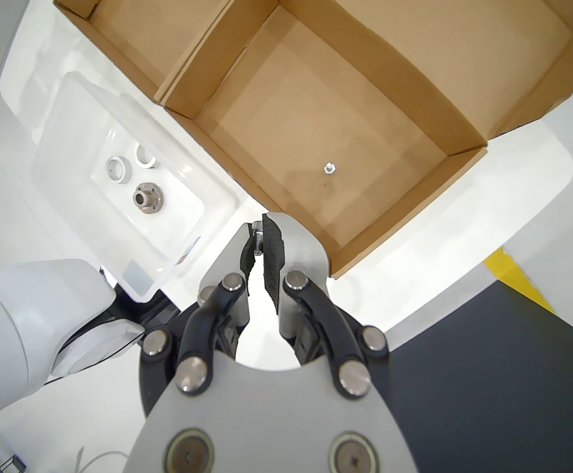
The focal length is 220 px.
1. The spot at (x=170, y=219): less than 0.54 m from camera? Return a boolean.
True
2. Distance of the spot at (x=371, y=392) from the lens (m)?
0.053 m
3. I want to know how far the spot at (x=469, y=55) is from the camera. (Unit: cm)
19.7 cm
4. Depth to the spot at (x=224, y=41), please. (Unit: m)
0.271 m
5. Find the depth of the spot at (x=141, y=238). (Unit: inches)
15.8 in
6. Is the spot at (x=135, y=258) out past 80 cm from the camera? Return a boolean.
False
